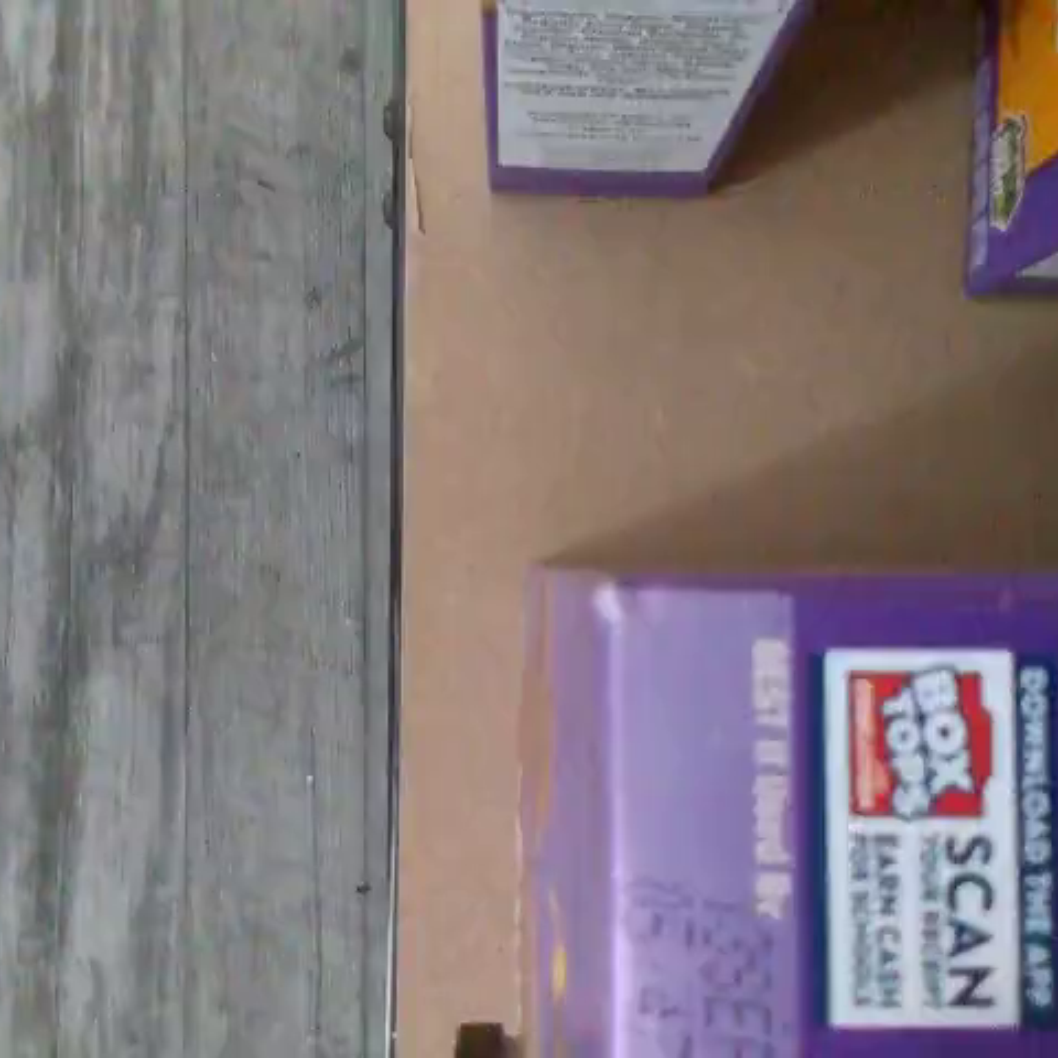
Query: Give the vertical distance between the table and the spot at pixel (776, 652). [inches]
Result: roughly 7.9 inches
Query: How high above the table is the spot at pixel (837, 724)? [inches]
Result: roughly 7.9 inches
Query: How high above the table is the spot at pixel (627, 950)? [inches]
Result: roughly 7.9 inches
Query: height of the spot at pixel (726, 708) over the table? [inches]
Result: roughly 7.9 inches
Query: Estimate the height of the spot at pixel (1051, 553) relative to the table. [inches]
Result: roughly 0.0 inches
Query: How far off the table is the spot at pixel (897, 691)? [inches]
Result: roughly 7.9 inches
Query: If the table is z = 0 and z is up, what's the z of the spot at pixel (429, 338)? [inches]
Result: roughly 0.0 inches
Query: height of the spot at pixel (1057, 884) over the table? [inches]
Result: roughly 8.0 inches
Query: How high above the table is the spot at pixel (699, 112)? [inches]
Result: roughly 2.2 inches
